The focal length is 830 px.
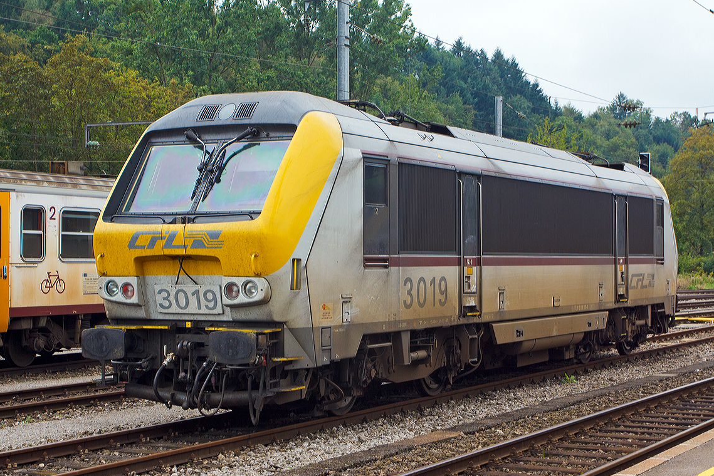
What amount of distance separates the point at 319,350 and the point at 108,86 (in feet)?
82.5

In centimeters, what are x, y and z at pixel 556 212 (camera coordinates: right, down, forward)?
(310, -40, 1284)

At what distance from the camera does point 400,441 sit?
29.4 feet

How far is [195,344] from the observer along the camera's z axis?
841 centimetres

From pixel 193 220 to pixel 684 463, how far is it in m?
5.16

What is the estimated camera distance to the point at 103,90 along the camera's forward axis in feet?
101

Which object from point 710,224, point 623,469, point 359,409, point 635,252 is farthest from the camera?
point 710,224

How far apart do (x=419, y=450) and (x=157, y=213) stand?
365 cm

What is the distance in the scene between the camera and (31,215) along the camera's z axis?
14.4 meters

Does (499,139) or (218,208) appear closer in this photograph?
(218,208)

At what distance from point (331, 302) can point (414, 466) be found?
1.84m

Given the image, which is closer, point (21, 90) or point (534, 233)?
point (534, 233)

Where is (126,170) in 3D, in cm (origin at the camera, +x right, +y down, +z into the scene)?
(-252, -75, 911)

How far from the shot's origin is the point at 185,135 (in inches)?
358

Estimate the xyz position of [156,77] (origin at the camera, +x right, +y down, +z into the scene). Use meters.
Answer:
(-11.83, -9.48, 49.03)

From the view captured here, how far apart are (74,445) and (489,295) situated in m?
5.60

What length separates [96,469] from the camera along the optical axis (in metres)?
7.11

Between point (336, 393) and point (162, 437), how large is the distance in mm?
1959

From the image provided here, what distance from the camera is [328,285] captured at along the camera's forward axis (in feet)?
27.9

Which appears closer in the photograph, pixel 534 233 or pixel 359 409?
pixel 359 409

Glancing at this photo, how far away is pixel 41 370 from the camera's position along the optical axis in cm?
1437

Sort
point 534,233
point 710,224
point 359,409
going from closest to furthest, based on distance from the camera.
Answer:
point 359,409 → point 534,233 → point 710,224

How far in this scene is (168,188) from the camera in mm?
8835
